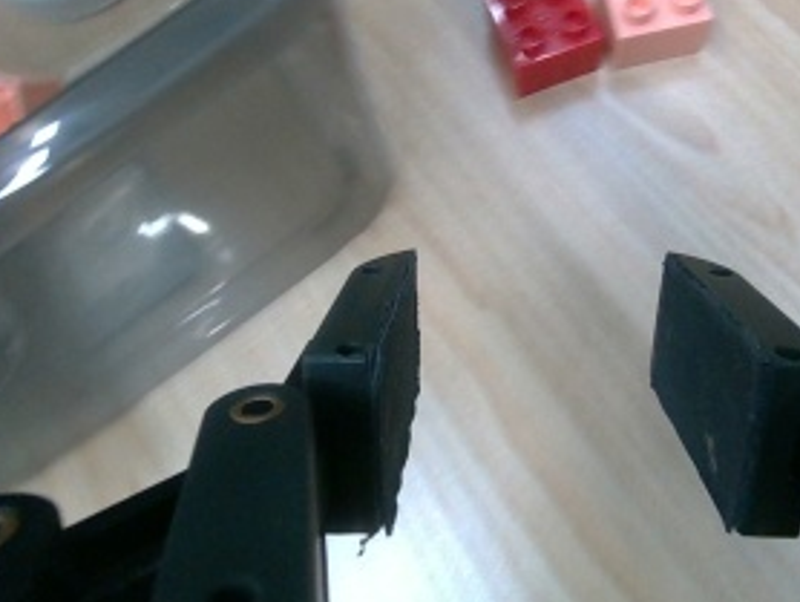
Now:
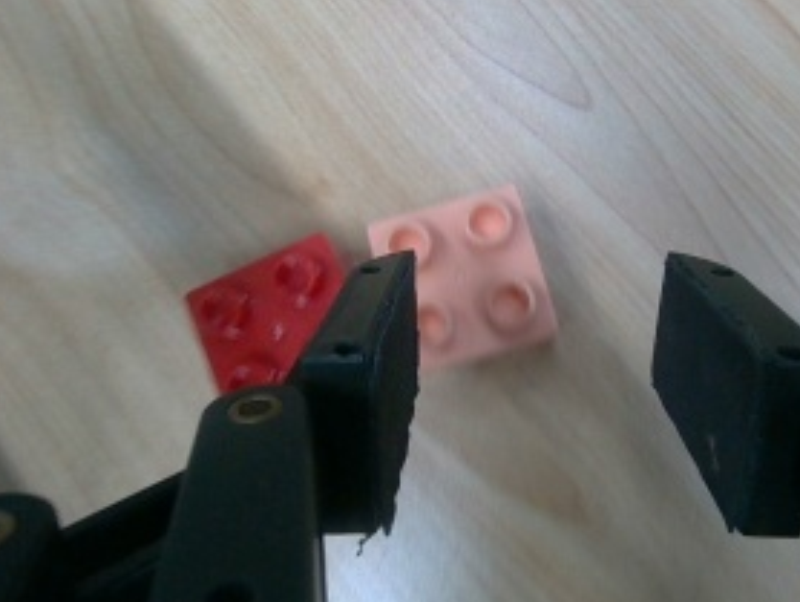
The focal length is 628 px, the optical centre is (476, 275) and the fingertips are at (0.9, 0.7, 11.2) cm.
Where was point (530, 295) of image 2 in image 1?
[703, 3]
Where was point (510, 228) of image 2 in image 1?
out of view
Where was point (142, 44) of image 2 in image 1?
out of view
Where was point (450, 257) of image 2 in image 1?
out of view
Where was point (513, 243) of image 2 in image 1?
out of view
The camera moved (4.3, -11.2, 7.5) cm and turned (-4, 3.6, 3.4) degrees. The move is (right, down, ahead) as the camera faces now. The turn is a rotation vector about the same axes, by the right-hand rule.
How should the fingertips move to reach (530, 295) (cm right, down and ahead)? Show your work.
Match in image 1: (703, 3)
Lens distortion: small
Without the rotation = (703, 3) rotated by (4, -3.6, -3.4) degrees = (648, -57)
Shift in y = -57 − 295 = -352 px
Pixels from centre = -57 − 275 = -332 px
Depth = (focal length × move down − pixels from centre × move ahead) / shift = (628 × (-11.2) − (-332) × 7.5) / (-352) = (-7033.6 − (-2490)) / (-352) = -4543.6 / (-352) = 12.9 cm
Right of the camera = (x − centre x) × depth / focal length = (530 − 476) × 12.9 / 628 = 1.1 cm
Down from the camera = (y − centre y) × depth / focal length = (295 − 275) × 12.9 / 628 = 0.4 cm
Offset = (right, down, depth) − fingertips = (1.1, 0.4, 12.9) − (0.9, 0.7, 11.2) = (0.2, -0.3, 1.7) cm
Would the fingertips close on that exact spot? no
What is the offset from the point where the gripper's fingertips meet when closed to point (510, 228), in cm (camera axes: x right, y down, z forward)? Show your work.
Match in image 1: out of view, so can't triangulate
Estimated depth ≈ 12.3 cm
Right of the camera = (x − centre x) × depth / focal length = (510 − 476) × 12.3 / 628 = 0.7 cm
Down from the camera = (y − centre y) × depth / focal length = (228 − 275) × 12.3 / 628 = -0.9 cm
Offset = (right, down, depth) − fingertips = (0.7, -0.9, 12.3) − (0.9, 0.7, 11.2) = (-0.2, -1.6, 1.1) cm
Would the fingertips close on that exact spot? maybe
